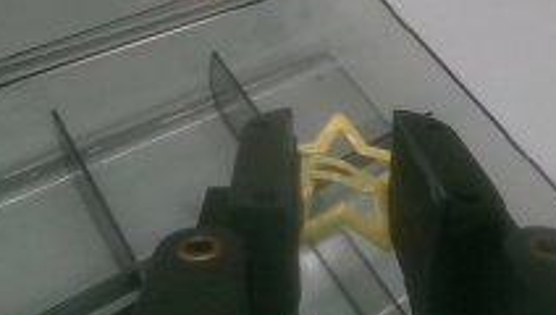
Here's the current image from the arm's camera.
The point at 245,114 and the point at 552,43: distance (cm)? 17.7 cm
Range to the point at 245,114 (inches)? 7.9 in
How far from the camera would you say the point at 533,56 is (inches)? 10.8 in
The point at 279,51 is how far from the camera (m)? 0.232 m
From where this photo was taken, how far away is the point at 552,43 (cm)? 28.3 cm
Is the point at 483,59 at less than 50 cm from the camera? yes
